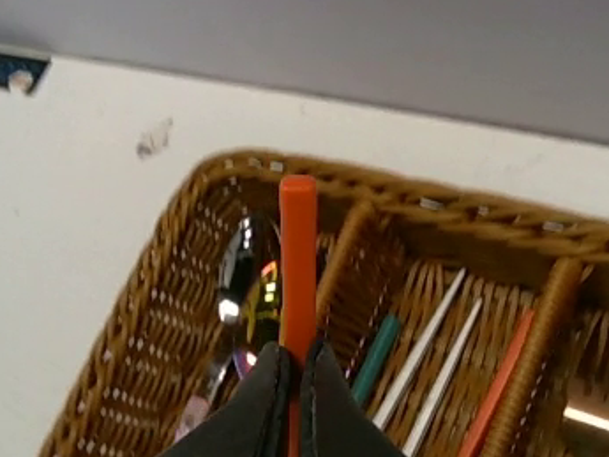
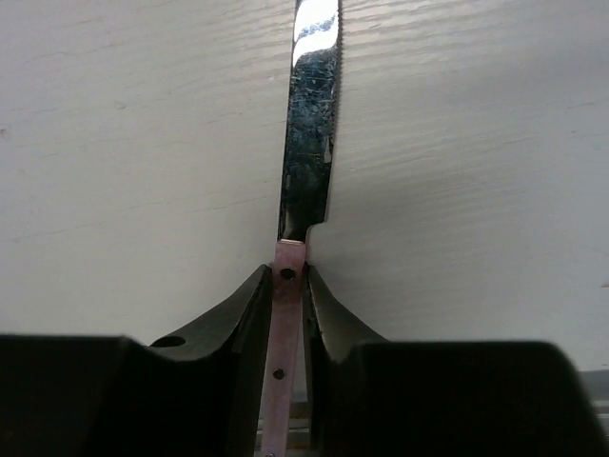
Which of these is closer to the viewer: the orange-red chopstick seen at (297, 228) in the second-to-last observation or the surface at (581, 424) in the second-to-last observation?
the orange-red chopstick seen at (297, 228) in the second-to-last observation
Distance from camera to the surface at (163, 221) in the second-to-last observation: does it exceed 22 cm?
yes
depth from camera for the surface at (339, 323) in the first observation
29.2 cm
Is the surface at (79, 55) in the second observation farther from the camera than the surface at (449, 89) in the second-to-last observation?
no
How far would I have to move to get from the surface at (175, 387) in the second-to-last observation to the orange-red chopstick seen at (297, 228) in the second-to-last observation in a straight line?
25.1 cm
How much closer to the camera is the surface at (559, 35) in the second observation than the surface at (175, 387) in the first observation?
23.9 cm
